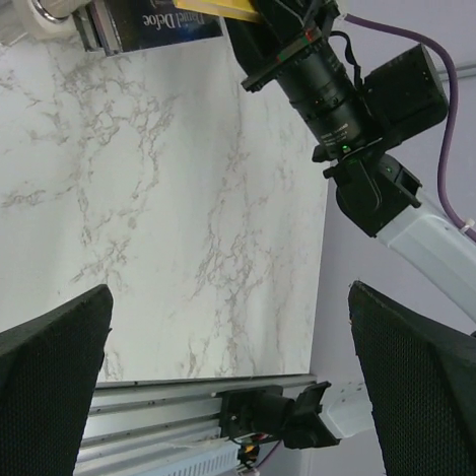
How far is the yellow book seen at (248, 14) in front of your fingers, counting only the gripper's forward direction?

About 10.1 in

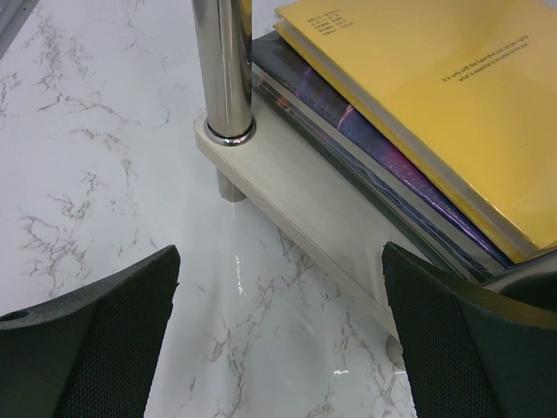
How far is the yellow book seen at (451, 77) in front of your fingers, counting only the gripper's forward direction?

About 2.7 in

